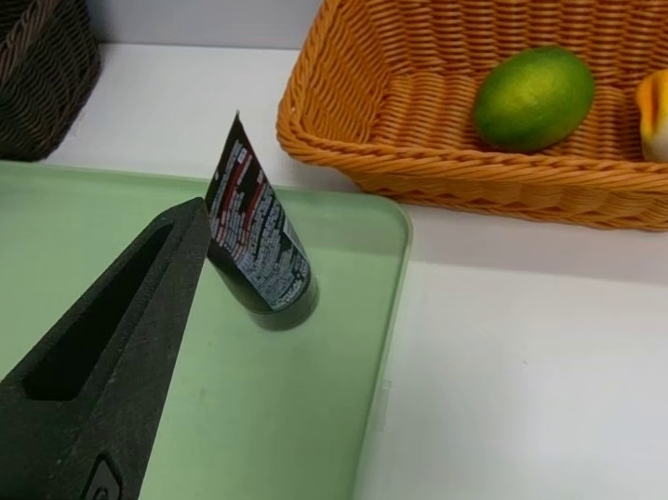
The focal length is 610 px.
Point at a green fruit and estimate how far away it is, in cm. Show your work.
Position in the image: (536, 91)
Edges: (476, 128), (590, 71)
Size in pixels = sqrt((590 - 476)^2 + (128 - 71)^2) = 127 px
True size ≈ 8.1 cm
Depth = focal length * true size / size in pixels = 610 * 8.1 / 127 = 38.9 cm
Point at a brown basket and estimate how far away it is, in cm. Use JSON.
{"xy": [420, 21], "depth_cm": 46.4}
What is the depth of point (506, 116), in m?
0.39
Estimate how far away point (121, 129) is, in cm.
50.9
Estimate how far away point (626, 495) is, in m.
0.31
